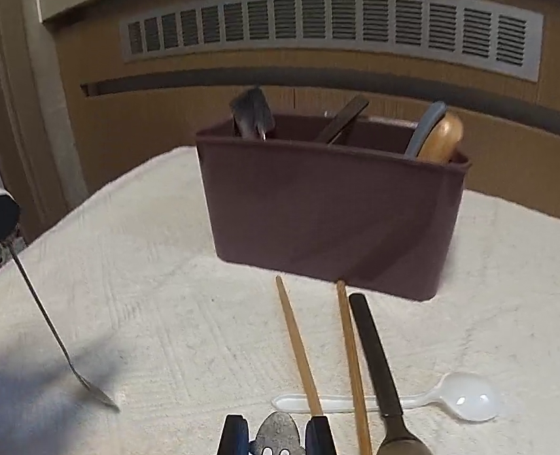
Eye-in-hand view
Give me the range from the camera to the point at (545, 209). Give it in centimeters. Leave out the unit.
40.1

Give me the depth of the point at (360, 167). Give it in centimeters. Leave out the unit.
24.1

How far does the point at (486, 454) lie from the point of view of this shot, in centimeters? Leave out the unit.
16.3

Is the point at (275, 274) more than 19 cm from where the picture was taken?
Yep

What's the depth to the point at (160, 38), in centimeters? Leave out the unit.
55.7

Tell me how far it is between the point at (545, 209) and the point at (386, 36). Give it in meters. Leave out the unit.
0.266

